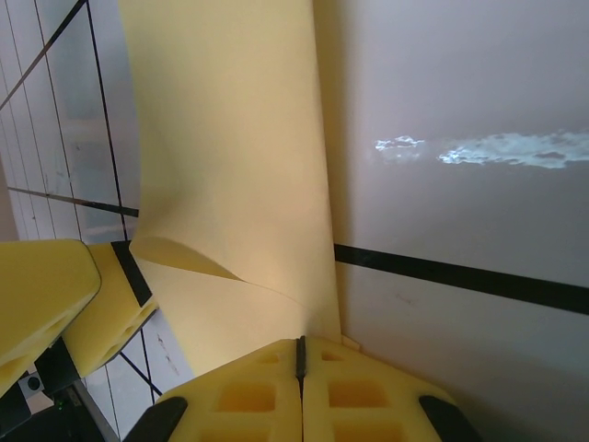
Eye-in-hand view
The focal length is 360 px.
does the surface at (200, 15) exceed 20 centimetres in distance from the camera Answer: No
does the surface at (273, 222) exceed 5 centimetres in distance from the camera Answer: Yes
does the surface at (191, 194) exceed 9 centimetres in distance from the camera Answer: Yes
